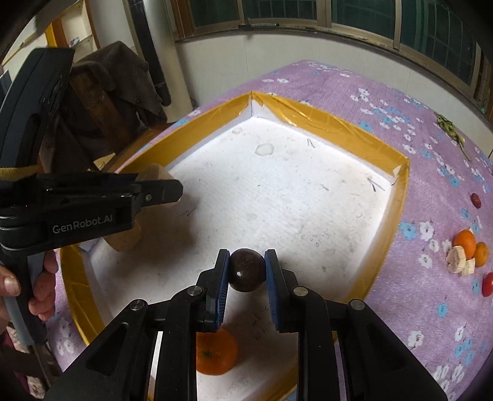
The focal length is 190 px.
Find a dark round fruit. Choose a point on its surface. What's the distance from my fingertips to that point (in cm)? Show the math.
Where the fingertips would meet: pixel (246, 257), depth ≈ 12.9 cm
Dark round fruit: pixel (247, 270), depth ≈ 10.7 cm
Forward = object depth - fingertip depth = 10.7 - 12.9 = -2.2 cm
Right of the fingertips ≈ 0.0 cm
Down from the fingertips ≈ 0.2 cm
Distance = sqrt(forward^2 + right^2 + down^2) = sqrt((-2.2)^2 + 0.0^2 + 0.2^2) = 2.2 cm
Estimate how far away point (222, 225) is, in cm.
16.2
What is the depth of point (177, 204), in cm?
18.0
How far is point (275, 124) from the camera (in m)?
0.242
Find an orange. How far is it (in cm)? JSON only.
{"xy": [215, 352], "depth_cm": 8.3}
